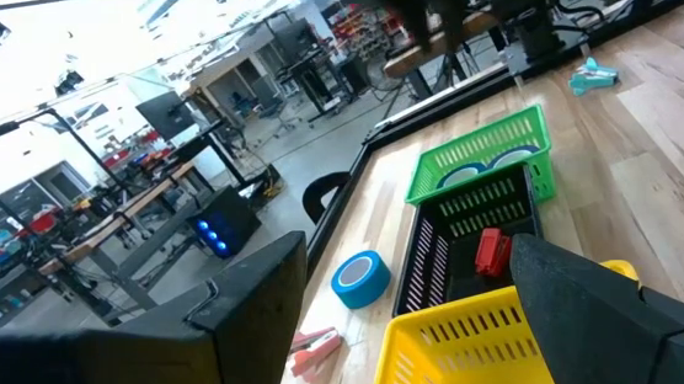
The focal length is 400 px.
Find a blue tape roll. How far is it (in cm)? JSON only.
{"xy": [362, 277], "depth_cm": 41.0}
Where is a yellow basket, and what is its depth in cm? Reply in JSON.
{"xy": [460, 358], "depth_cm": 27.3}
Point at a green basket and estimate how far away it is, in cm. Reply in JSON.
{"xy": [517, 131], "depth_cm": 45.4}
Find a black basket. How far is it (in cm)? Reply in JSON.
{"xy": [490, 203], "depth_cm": 38.4}
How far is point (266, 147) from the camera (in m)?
4.52
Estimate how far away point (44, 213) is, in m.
3.22
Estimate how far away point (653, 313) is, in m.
0.06
